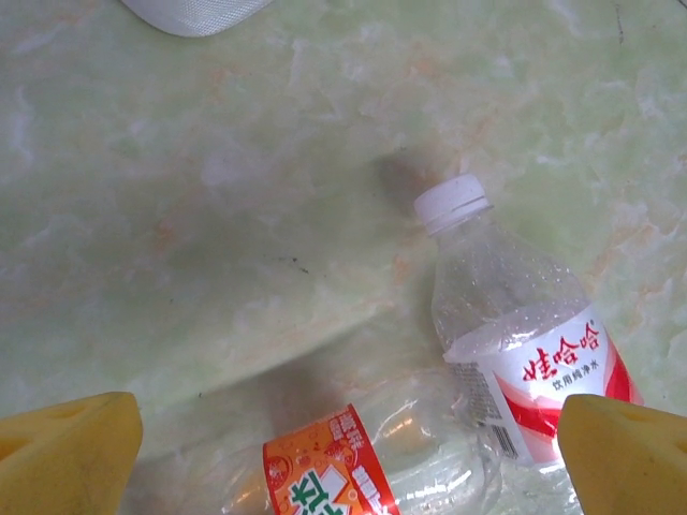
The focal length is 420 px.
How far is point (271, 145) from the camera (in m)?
0.224
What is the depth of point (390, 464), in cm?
15.8
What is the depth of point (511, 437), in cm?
16.8
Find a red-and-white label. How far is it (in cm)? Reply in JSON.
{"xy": [519, 386], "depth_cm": 16.2}
